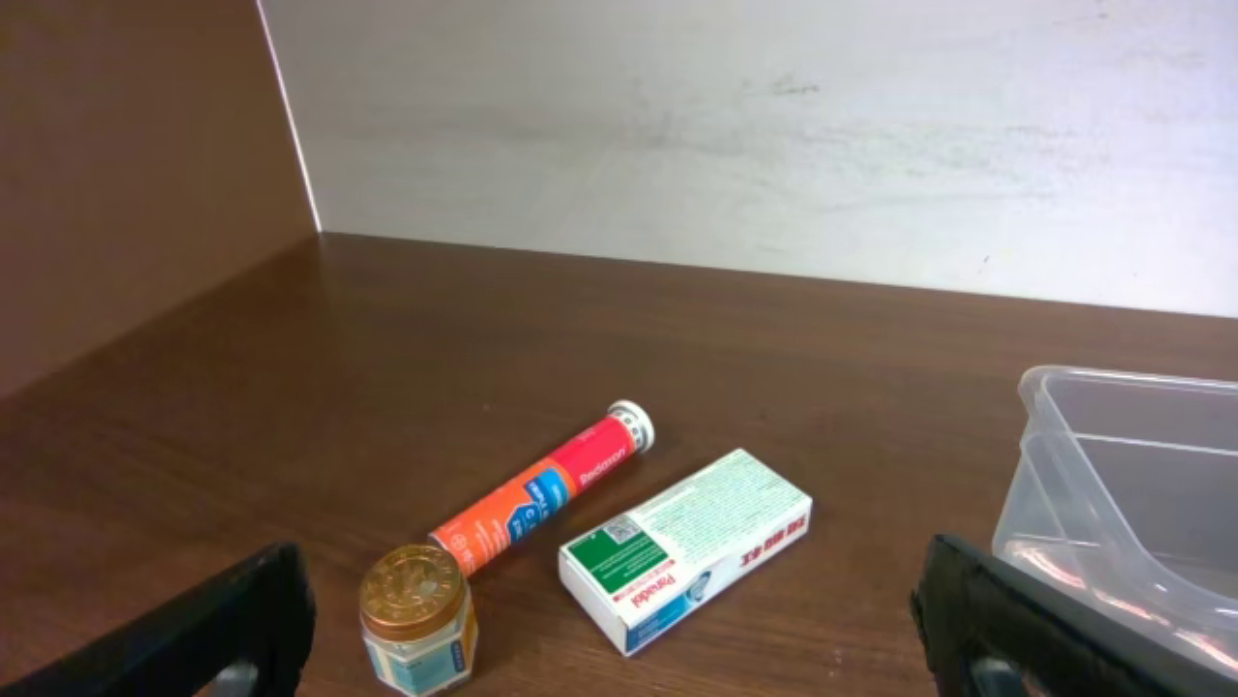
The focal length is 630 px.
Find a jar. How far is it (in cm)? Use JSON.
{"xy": [418, 620], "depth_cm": 22.9}
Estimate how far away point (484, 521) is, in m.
0.303
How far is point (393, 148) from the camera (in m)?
0.668
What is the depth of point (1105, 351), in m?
0.481
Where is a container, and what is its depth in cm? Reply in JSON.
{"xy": [500, 519], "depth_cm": 30.7}
